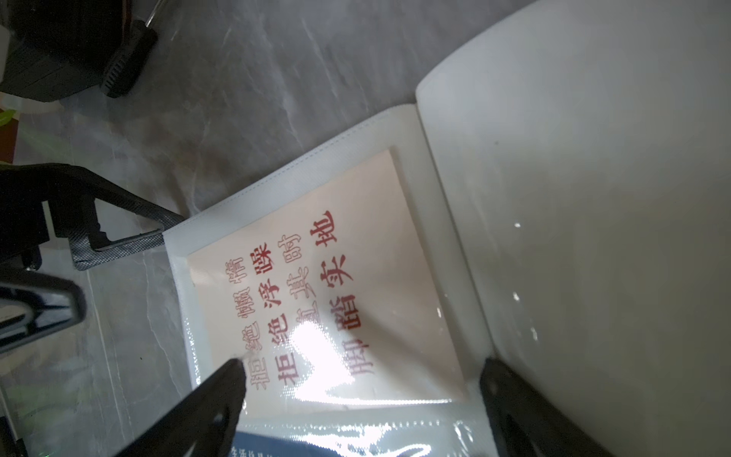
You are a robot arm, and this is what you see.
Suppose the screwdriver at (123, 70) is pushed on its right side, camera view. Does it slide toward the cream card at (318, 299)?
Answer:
no
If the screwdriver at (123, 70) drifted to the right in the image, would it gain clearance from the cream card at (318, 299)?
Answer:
no
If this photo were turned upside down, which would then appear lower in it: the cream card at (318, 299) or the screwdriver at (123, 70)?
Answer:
the screwdriver
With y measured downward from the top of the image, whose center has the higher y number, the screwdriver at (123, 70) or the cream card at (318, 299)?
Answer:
the cream card
